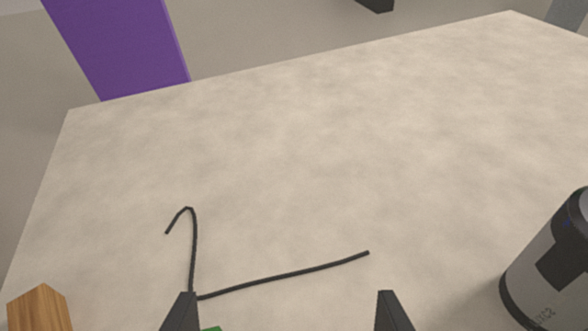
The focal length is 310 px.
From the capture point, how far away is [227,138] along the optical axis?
46.5 centimetres

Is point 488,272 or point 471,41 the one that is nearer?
point 488,272

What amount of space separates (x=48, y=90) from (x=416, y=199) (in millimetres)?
2536

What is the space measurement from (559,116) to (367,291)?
15.76 inches

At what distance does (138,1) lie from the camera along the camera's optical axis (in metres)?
1.150

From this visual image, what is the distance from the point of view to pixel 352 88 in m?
0.538

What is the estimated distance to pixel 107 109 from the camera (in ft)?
1.807

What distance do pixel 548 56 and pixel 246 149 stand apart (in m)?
0.582

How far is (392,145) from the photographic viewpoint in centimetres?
42.5

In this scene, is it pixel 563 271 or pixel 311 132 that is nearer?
pixel 563 271

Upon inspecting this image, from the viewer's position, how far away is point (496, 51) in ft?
1.956

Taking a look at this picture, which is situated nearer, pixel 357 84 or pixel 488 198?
pixel 488 198

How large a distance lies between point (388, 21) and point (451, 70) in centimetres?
219.5

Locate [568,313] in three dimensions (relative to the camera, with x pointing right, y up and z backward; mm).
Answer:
(190, -102, -212)

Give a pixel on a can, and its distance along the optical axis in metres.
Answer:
[552, 272], 0.208 metres

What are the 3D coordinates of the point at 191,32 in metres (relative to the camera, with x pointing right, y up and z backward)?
(-0.879, 1.139, -2.620)

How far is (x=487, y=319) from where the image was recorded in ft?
0.853

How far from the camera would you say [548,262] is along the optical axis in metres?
0.210
